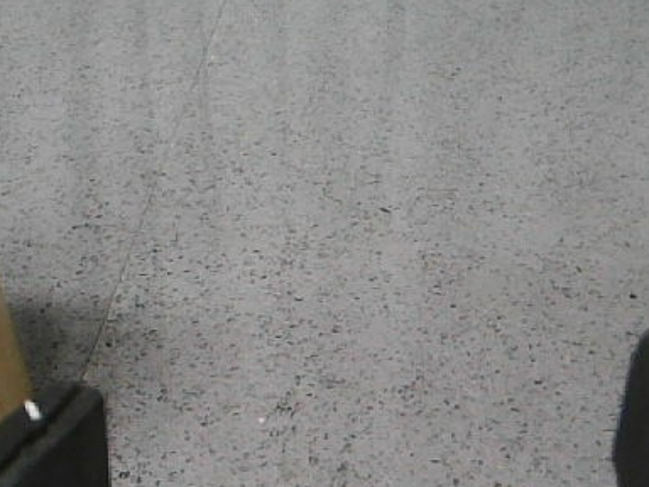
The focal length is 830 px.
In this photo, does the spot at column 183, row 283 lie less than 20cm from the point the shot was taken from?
No
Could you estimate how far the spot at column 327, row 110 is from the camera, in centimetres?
50.5cm
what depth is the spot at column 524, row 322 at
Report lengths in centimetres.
37.0cm
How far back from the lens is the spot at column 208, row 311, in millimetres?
375mm
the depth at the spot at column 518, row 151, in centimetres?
47.2cm
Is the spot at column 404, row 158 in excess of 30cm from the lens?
Yes
